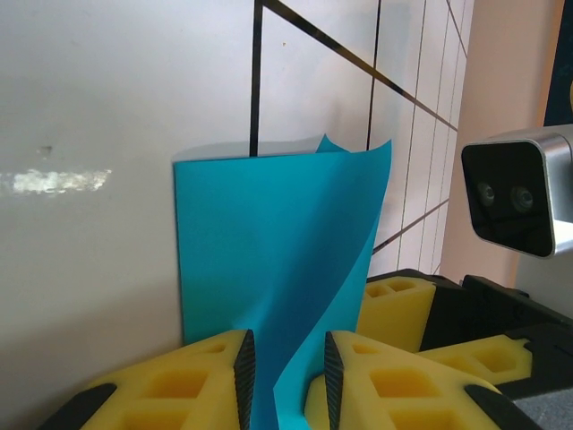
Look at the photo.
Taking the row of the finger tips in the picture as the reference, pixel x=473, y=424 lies below it.
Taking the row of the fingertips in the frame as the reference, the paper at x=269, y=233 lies above it.
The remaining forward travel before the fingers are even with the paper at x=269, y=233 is 0.9 in.
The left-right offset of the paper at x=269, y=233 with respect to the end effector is 0.2 in left.
